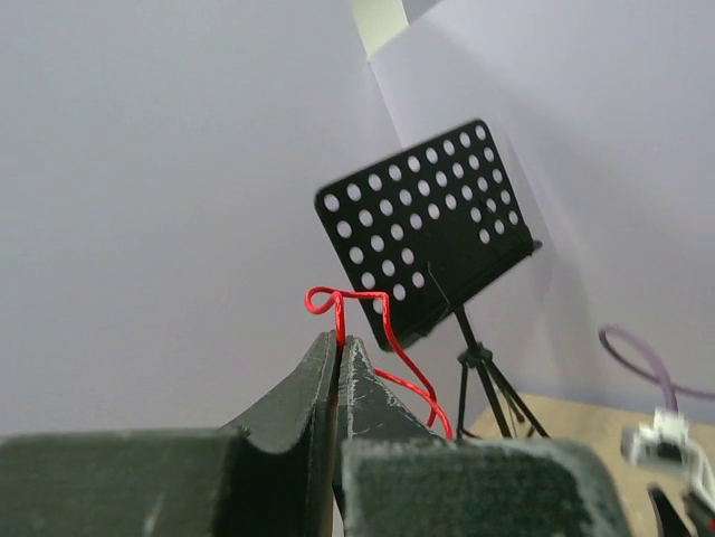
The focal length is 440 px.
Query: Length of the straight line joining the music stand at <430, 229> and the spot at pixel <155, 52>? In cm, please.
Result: 55.7
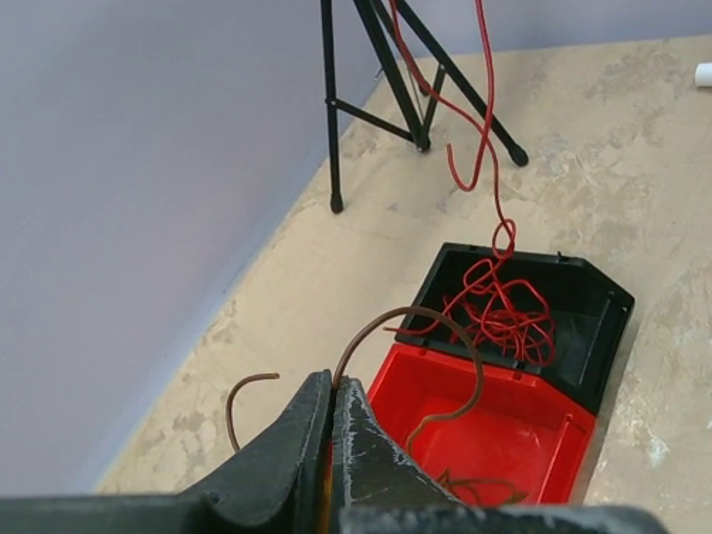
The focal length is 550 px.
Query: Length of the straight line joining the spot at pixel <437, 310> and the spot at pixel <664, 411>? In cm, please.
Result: 21.6
